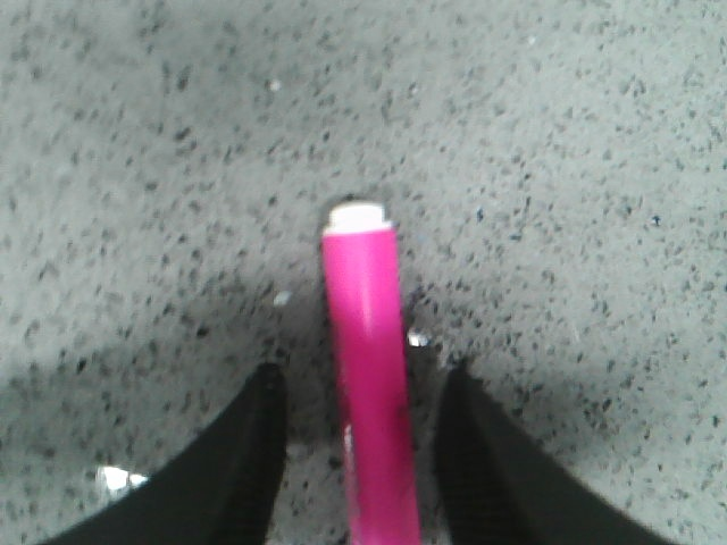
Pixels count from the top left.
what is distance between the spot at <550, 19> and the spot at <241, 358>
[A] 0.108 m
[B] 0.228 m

A

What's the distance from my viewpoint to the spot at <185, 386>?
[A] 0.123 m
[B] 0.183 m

A

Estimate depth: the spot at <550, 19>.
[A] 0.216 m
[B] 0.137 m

B

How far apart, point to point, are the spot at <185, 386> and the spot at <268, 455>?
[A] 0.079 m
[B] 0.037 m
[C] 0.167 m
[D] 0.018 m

B

